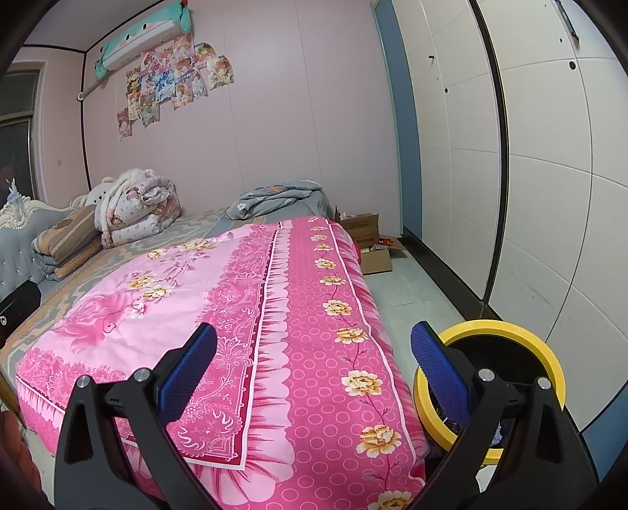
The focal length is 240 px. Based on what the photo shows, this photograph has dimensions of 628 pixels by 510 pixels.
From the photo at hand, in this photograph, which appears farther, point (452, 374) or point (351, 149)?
point (351, 149)

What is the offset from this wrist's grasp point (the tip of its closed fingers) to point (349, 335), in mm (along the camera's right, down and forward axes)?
(50, 85, 218)

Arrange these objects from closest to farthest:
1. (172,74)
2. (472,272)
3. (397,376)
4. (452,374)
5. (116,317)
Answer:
(452,374), (397,376), (116,317), (472,272), (172,74)

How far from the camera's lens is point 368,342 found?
33.7 centimetres

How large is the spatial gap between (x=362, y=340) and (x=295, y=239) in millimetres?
458

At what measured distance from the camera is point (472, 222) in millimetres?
915

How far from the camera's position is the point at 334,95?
4.894ft

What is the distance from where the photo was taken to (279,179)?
175.7 centimetres

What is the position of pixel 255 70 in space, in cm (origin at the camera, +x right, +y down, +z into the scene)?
(-45.6, -139.2, 138.0)

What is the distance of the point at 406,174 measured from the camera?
161.9 centimetres

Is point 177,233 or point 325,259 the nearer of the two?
point 325,259

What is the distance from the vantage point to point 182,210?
183.0cm

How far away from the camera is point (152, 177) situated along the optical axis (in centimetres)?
140.9

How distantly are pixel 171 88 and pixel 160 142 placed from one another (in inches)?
19.18

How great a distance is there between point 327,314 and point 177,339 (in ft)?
0.92

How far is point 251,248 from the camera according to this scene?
0.71 m

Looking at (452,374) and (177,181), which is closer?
(452,374)

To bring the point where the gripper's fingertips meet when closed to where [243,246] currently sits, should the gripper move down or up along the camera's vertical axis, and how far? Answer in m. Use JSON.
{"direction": "up", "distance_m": 0.061}

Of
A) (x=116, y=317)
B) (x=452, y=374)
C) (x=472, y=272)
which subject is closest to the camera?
(x=452, y=374)

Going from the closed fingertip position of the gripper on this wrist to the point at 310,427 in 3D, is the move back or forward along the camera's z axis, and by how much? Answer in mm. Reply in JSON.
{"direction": "forward", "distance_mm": 78}

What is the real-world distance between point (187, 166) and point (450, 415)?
2.11 metres

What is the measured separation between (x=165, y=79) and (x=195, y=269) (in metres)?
1.90

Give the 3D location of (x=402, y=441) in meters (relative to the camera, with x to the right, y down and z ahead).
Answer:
(0.095, 0.204, 0.191)

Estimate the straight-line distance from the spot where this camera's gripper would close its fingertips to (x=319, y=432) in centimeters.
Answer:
16.6

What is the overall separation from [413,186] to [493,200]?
2.770 feet

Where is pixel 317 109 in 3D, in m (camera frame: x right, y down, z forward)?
(0.011, -1.063, 1.539)

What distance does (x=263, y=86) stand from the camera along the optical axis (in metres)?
1.44
